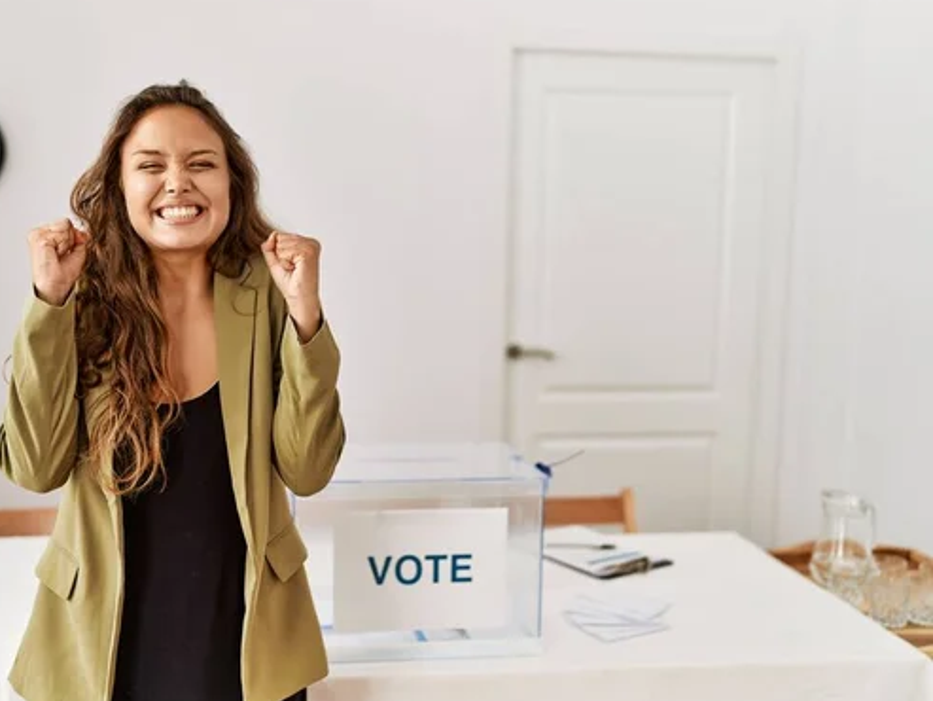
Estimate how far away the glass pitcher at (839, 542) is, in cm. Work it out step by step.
Endpoints: (856, 494), (837, 596)
Physical size ≈ 19.1 cm
Apparent size = √((856 − 837)² + (596 − 494)²) = 104 px
Focal length ≈ 1050 px
Distance from the camera = focal length × physical size ÷ apparent size = 1050 × 19.1 ÷ 104 = 192.8 cm
